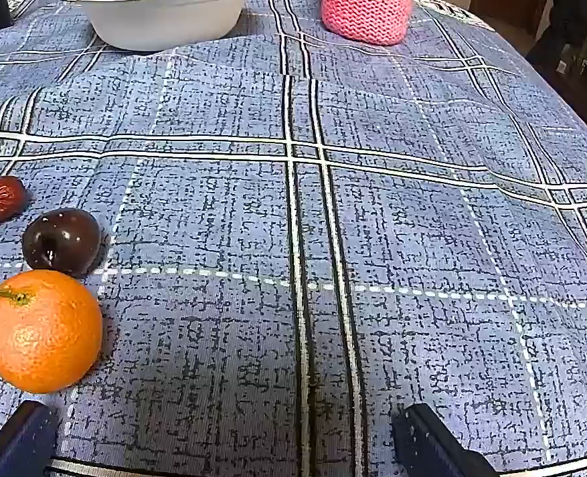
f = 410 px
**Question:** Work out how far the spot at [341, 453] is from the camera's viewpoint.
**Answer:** The depth is 103 mm.

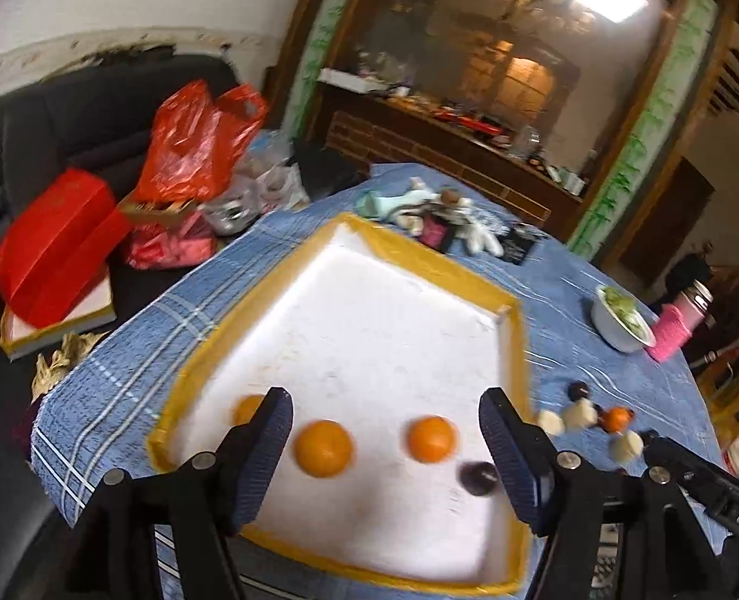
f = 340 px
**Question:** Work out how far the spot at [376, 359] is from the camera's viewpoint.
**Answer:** The depth is 280 mm.

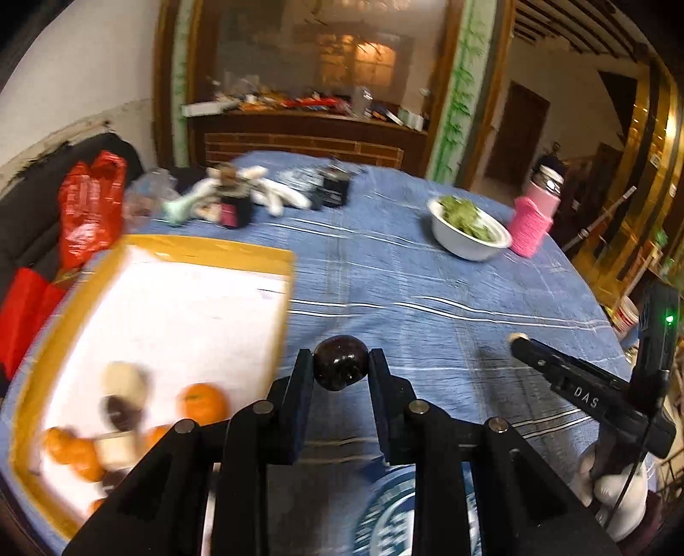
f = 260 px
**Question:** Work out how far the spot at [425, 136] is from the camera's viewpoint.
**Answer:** The depth is 994 mm.

